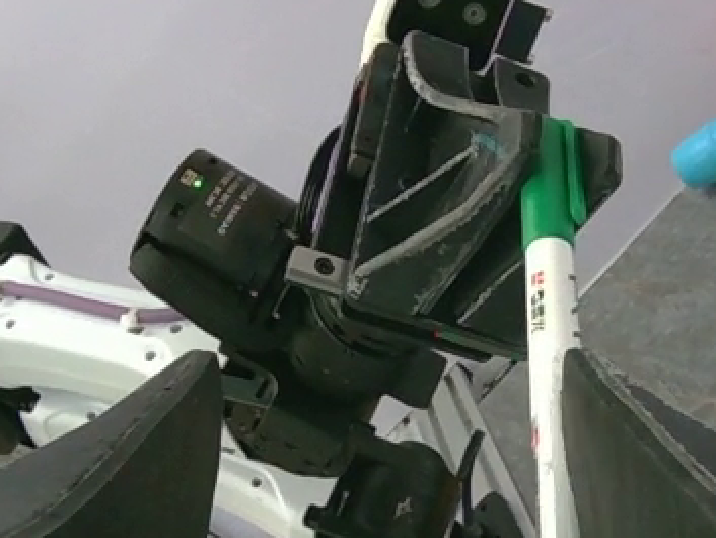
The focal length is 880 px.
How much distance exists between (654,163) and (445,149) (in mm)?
586

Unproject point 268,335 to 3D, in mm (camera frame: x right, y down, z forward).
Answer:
(-36, 27, 361)

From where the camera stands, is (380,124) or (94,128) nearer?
(380,124)

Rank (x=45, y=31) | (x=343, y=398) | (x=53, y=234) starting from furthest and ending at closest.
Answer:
1. (x=53, y=234)
2. (x=45, y=31)
3. (x=343, y=398)

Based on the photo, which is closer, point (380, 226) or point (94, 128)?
point (380, 226)

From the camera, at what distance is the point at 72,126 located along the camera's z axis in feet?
2.441

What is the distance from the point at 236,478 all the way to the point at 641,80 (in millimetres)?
503

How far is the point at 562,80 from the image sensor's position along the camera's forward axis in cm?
75.9

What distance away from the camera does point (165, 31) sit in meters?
0.725

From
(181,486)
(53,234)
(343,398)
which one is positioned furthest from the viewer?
(53,234)

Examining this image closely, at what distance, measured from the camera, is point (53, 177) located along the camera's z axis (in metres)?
0.757

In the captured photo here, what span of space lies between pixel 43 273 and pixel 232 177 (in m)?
0.197

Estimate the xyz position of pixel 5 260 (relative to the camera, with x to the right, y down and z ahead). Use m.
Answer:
(-0.200, -0.005, 0.507)

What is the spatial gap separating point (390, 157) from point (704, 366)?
374 mm

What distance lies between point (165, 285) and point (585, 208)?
203 mm

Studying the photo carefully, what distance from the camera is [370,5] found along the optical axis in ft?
2.389

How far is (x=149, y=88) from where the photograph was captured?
0.739 m

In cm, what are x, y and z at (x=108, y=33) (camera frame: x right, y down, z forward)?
(-20.2, -19.2, 72.3)

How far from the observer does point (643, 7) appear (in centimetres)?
74.3

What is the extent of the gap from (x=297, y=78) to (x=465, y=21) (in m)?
0.436

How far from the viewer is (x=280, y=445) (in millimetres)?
398

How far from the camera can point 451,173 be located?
0.232m

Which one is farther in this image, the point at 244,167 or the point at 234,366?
the point at 244,167
